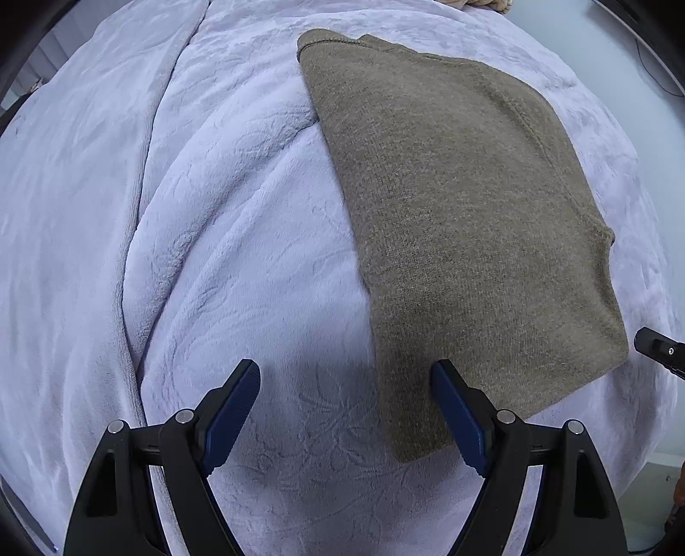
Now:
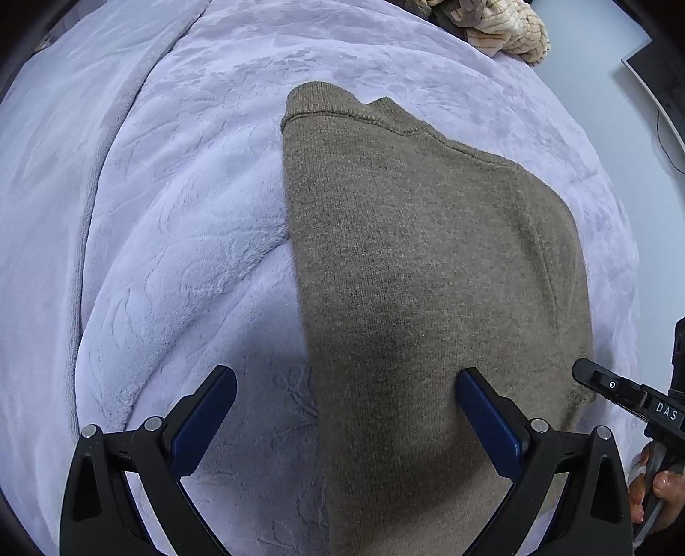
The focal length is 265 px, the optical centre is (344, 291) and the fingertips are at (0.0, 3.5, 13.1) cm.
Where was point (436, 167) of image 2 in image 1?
[413, 67]
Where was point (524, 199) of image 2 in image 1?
[489, 80]
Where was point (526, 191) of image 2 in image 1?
[490, 76]
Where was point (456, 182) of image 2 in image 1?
[430, 74]
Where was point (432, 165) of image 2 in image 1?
[409, 66]
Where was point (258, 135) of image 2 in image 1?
[280, 71]
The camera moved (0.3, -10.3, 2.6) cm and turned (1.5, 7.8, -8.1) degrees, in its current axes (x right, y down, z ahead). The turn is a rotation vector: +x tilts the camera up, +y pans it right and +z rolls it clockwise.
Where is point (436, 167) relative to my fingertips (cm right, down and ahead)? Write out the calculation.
In image 1: (413, 67)
Lens distortion: too large to triangulate
Estimated depth ≈ 14.6 cm
Right of the camera ≈ 5.7 cm
Down from the camera ≈ -7.8 cm
From the fingertips = (right, down, depth) - fingertips = (5.7, -7.8, 14.6) - (0.0, 3.5, 13.1) = (5.7, -11.3, 1.5) cm
Would the fingertips close on that exact spot? no
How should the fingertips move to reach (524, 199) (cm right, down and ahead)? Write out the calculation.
In image 1: (489, 80)
Lens distortion: too large to triangulate
Estimated depth ≈ 15.1 cm
Right of the camera ≈ 13.0 cm
Down from the camera ≈ -6.6 cm
From the fingertips = (right, down, depth) - fingertips = (13.0, -6.6, 15.1) - (0.0, 3.5, 13.1) = (13.0, -10.1, 2.0) cm
Would the fingertips close on that exact spot? no
